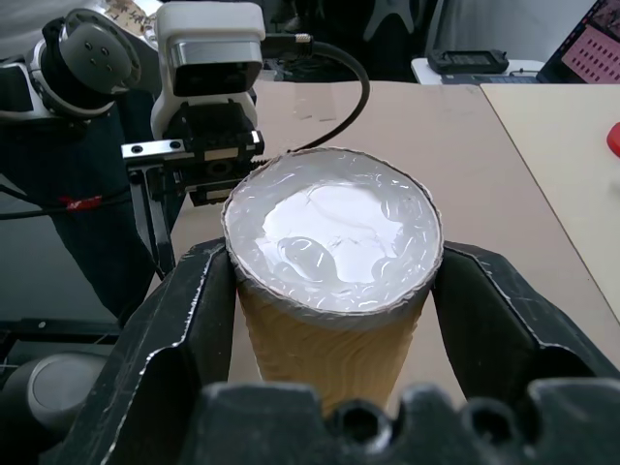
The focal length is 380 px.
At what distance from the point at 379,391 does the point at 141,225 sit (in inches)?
6.85

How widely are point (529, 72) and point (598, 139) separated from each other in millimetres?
595

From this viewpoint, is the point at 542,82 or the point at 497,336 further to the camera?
the point at 542,82

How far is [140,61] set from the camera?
0.903ft

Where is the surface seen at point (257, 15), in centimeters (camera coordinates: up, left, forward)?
(9.7, 2.2, 17.0)

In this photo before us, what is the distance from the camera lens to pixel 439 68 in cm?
96.0

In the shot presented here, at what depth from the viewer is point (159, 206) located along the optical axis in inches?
8.76

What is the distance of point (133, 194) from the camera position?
21.2 centimetres

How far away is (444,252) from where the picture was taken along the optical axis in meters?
0.096

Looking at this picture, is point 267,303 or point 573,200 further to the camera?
point 573,200

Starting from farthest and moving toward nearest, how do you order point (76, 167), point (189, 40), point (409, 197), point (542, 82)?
point (542, 82)
point (76, 167)
point (189, 40)
point (409, 197)

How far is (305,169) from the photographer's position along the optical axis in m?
0.110

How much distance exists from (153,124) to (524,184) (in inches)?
15.36

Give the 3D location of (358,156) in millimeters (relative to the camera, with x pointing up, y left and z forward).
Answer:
(22, -16, 113)

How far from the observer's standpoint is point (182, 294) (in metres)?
0.071

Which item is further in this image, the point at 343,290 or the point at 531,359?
the point at 343,290

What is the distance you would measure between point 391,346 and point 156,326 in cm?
5.7

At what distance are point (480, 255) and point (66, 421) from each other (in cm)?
42.0

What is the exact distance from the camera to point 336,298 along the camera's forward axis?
8.2 cm

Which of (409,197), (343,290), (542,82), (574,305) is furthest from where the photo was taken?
(542,82)

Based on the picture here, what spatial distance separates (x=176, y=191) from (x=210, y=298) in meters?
0.160

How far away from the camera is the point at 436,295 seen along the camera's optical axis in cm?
10.3

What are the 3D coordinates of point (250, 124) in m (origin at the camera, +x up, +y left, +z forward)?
(0.060, 0.031, 0.214)
